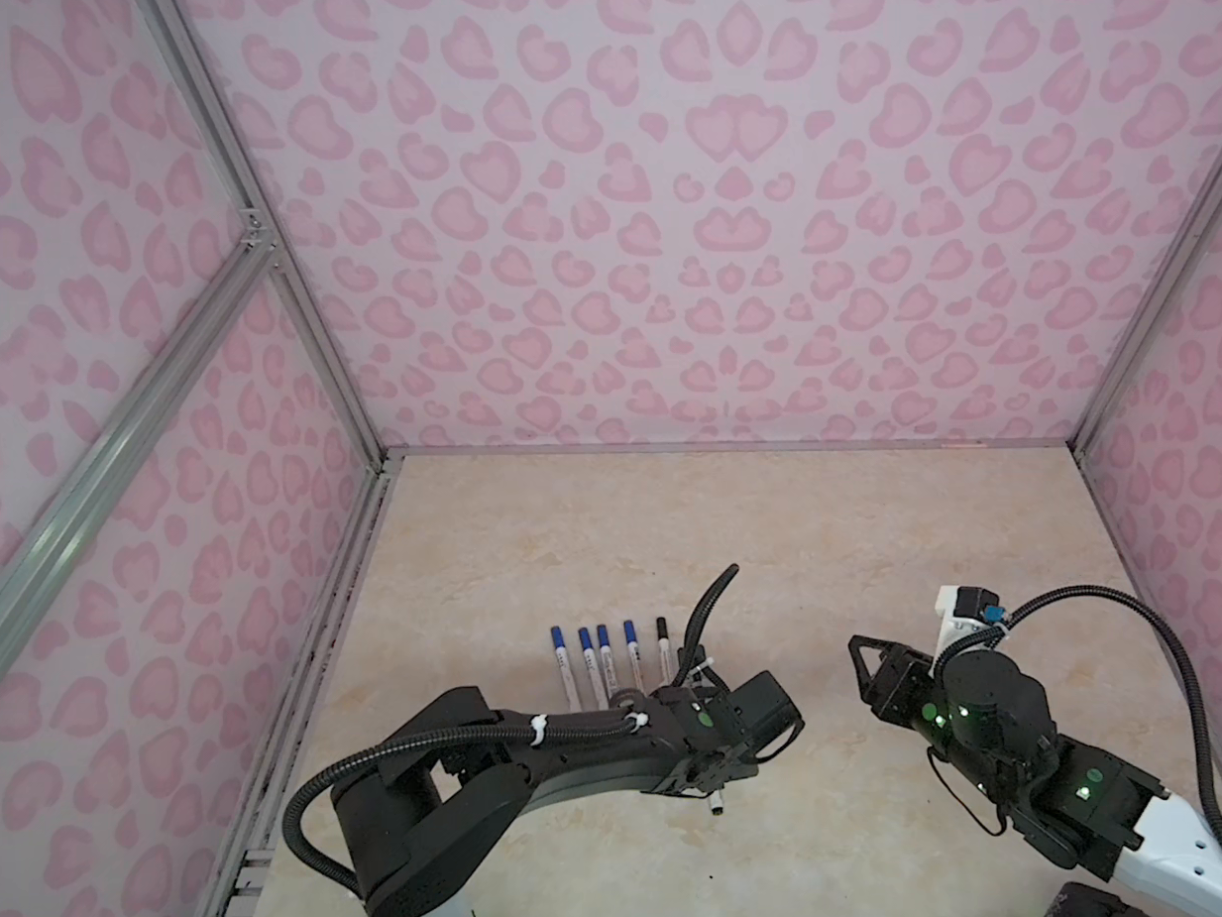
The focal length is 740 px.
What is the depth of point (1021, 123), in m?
0.884
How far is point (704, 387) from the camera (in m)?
1.175
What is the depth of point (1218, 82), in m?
0.843
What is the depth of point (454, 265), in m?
1.014
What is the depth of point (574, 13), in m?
0.797
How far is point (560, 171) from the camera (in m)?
0.922
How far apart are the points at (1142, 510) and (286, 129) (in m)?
1.271
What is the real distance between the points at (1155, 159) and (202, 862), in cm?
140.8
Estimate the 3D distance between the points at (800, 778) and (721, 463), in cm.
52.7
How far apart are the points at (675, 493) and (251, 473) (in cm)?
58.5
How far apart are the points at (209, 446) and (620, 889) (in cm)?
69.7
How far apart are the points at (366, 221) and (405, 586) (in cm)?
49.6
